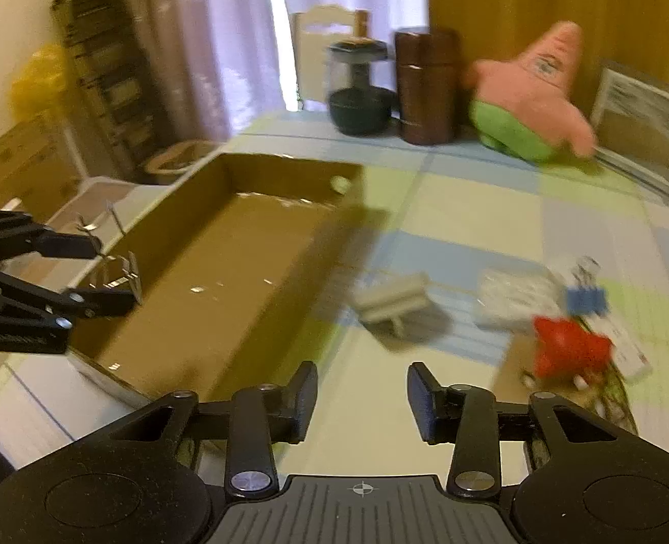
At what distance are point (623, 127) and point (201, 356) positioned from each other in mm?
668

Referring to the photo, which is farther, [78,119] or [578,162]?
[78,119]

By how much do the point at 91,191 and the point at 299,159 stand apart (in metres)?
1.281

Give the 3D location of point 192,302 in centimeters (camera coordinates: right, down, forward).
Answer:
(-15.0, 3.1, 38.2)

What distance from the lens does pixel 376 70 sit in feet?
1.975

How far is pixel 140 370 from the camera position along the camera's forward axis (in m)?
0.324

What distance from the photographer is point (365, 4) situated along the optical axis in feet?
4.074

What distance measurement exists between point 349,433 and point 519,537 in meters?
0.238

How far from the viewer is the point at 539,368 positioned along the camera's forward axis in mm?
245

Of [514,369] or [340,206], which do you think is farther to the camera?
[340,206]

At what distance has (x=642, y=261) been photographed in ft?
1.125

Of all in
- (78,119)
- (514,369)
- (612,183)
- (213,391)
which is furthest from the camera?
(78,119)

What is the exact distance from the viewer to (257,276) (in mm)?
401

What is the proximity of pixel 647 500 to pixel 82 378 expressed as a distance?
0.426 metres

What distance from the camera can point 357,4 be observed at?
1.239m

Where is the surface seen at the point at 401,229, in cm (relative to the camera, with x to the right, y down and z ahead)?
(7.7, -4.9, 43.7)

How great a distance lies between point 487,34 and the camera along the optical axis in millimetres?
510

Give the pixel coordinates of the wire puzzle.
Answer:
(118, 273)
